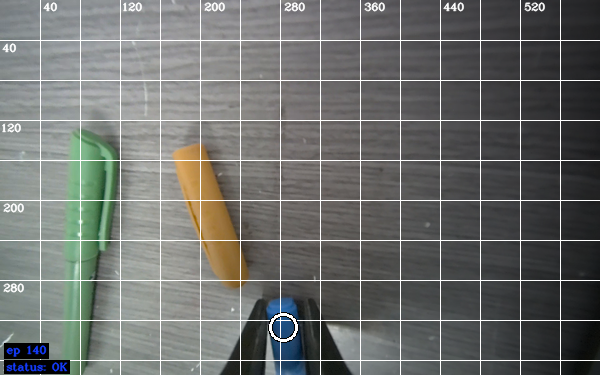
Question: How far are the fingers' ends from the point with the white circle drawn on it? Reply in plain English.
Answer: The gap is 1.4 cm.

